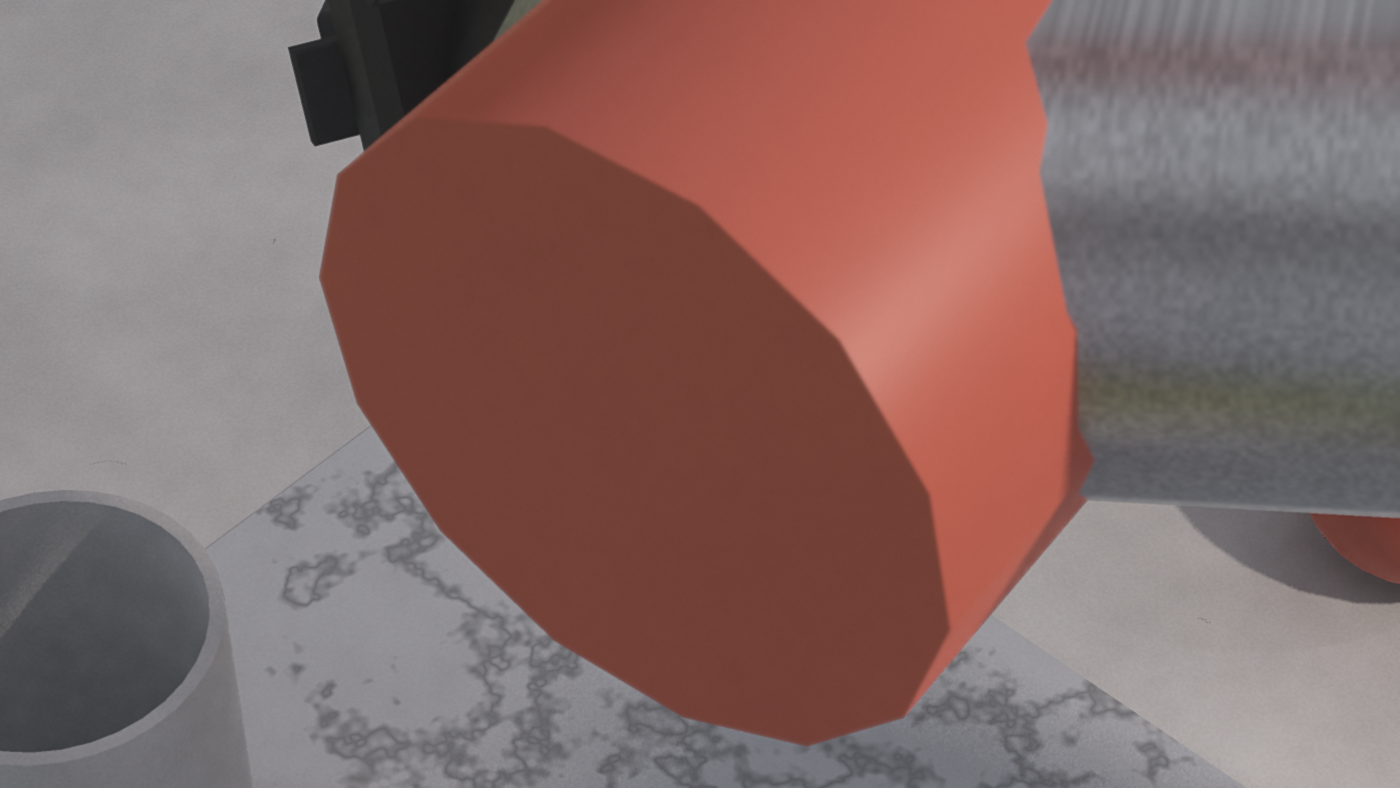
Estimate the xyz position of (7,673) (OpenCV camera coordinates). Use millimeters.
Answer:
(-147, 59, 663)

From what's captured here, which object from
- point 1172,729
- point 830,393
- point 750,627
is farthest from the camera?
point 1172,729

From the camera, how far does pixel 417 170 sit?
1.295 ft

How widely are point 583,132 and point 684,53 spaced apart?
19mm

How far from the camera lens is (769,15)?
38.8 cm

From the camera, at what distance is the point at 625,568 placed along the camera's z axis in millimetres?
423

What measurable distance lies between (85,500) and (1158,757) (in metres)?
0.246

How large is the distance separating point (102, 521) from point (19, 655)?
45mm

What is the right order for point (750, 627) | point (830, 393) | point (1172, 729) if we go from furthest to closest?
1. point (1172, 729)
2. point (750, 627)
3. point (830, 393)

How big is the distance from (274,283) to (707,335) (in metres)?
0.437

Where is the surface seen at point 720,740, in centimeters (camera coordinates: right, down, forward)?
(0.5, 7.8, 70.4)

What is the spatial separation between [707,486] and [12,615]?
0.964 ft

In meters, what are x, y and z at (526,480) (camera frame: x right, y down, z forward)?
(-0.024, 0.012, 0.424)

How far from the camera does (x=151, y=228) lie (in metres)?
0.815

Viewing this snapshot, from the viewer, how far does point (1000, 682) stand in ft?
2.349

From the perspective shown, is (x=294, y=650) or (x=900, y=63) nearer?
(x=900, y=63)

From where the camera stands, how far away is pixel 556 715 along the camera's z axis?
2.322 feet

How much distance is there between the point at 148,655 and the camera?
2.185ft

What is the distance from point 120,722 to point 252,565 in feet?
0.208

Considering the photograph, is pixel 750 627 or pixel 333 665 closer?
pixel 750 627

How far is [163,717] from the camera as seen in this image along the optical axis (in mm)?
595

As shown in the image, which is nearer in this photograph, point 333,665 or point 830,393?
point 830,393

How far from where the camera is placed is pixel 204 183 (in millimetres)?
827
